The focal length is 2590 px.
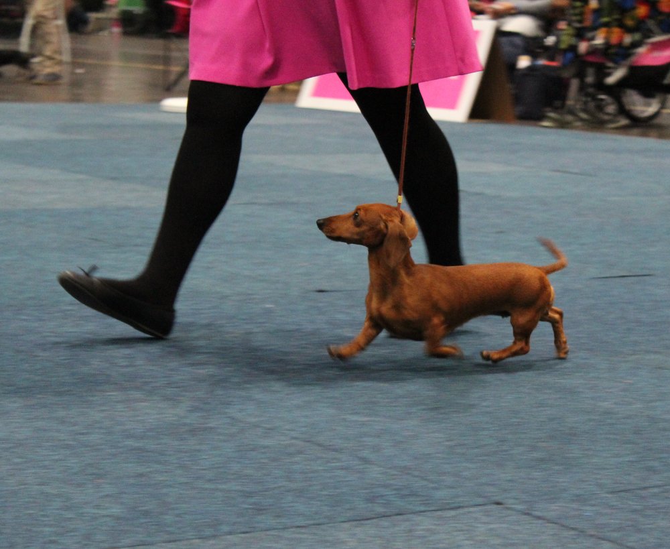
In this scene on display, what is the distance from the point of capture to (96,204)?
10711 millimetres

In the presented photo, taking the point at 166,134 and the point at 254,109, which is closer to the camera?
the point at 254,109

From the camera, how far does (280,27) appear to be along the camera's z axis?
5848 millimetres

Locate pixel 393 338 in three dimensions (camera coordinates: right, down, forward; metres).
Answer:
(0.15, 0.16, 6.43)

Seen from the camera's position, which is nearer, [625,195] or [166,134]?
[625,195]

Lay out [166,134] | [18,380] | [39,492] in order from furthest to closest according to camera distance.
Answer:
[166,134], [18,380], [39,492]

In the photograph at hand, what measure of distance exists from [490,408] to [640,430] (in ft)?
1.18

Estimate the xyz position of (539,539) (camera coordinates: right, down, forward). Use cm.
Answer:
(30, 38, 375)

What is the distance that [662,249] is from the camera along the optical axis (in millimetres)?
9266

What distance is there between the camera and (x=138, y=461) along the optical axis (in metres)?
4.36

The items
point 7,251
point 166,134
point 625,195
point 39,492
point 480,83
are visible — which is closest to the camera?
point 39,492

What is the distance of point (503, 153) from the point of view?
51.6ft

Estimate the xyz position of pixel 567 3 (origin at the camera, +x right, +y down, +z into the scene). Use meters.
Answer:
(2.02, -2.35, 22.48)

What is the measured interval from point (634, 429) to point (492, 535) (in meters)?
1.22

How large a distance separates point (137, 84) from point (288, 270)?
64.2 ft

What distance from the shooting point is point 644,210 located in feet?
36.9

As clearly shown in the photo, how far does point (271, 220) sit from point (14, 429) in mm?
5450

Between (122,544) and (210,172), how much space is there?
2.46 m

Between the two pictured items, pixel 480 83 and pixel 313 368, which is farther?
pixel 480 83

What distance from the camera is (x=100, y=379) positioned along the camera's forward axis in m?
5.47

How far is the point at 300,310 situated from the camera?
23.0ft

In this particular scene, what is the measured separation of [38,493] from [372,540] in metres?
0.60

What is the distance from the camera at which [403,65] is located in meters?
6.04
